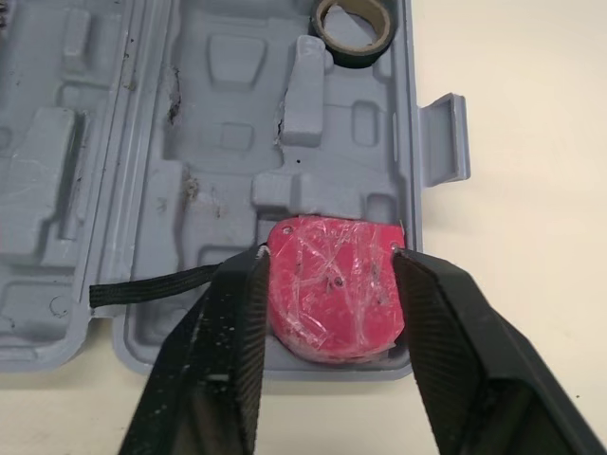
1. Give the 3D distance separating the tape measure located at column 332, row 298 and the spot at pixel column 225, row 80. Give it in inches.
4.5 inches
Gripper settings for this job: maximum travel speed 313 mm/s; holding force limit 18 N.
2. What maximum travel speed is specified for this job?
The maximum travel speed is 313 mm/s.
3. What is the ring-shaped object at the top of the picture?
It is a roll of dark tape.
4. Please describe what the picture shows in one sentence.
A robotic gripper is positioned over a grey moulded plastic case on a pale surface, with a scuffed red rounded object between its dark fingers and a roll of tape near the top.
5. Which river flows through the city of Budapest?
The Danube
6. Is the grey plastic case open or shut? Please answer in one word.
Open
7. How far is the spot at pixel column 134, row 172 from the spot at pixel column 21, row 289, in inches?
2.4 inches
